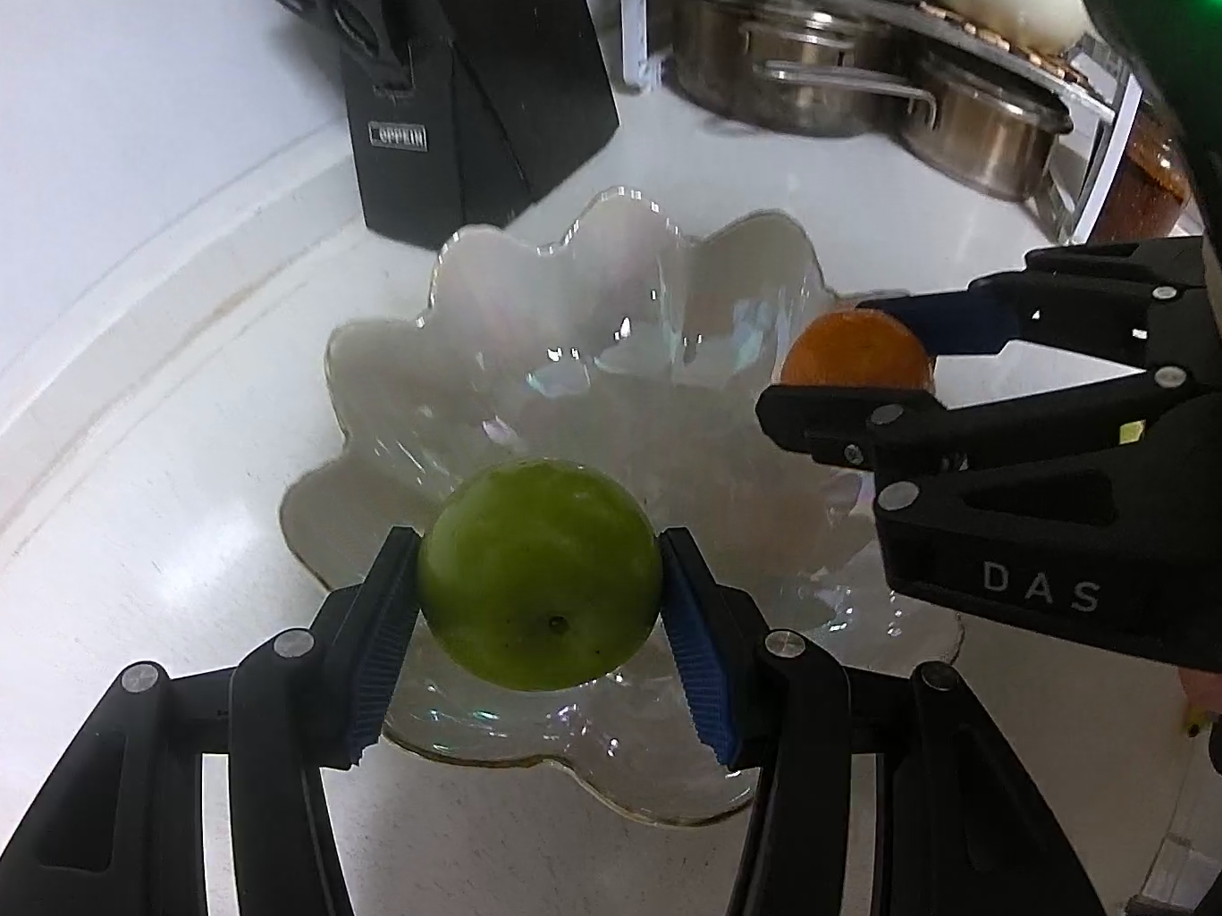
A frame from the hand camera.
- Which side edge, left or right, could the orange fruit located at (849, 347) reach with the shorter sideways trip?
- Right.
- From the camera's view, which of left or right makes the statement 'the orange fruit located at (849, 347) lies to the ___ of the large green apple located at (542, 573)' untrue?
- Left.
